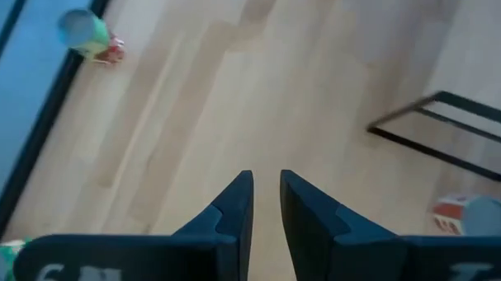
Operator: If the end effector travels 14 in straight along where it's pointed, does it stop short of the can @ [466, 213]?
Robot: Nope
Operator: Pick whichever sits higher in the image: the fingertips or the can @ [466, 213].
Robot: In the image, the fingertips appear higher than the can @ [466, 213].
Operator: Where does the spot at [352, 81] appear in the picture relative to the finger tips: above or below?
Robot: The spot at [352, 81] appears above the finger tips in the picture.
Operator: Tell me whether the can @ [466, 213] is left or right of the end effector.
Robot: Going by the photo, right.
